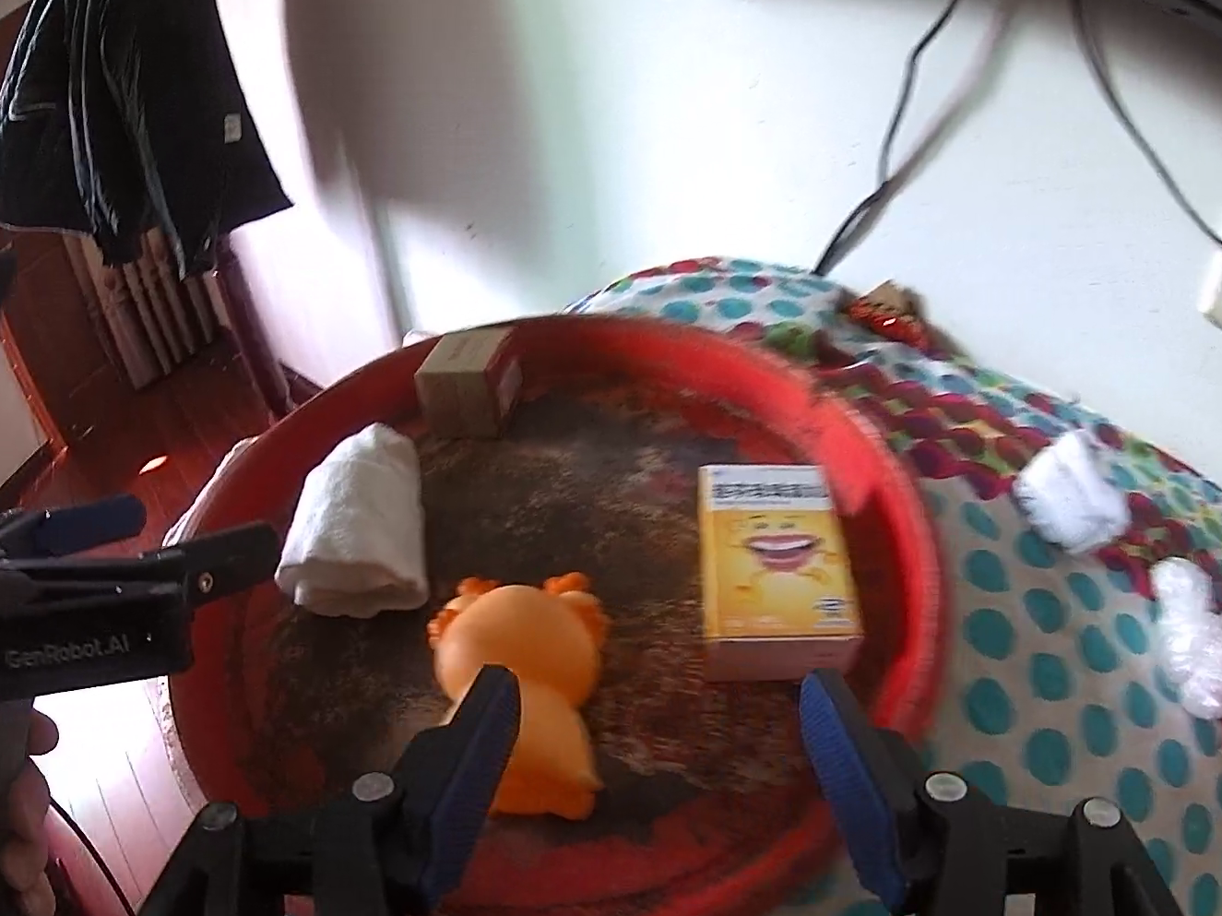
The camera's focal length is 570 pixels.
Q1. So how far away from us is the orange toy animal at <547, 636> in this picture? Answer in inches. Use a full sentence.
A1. Looking through the camera, the orange toy animal at <547, 636> is about 6.6 inches away.

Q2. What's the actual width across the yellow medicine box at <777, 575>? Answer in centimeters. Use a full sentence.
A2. To grasp the yellow medicine box at <777, 575>, the gripper must open about 5.4 centimeters.

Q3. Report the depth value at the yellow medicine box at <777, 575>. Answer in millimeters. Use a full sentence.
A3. Relative to the camera, the yellow medicine box at <777, 575> sits at a depth of 196 millimeters.

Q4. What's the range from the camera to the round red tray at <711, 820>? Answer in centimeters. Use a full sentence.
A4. The round red tray at <711, 820> lies at roughly 16.3 centimeters from the camera.

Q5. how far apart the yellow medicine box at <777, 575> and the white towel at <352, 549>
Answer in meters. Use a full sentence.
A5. From the yellow medicine box at <777, 575> to the white towel at <352, 549> it is 0.155 meters.

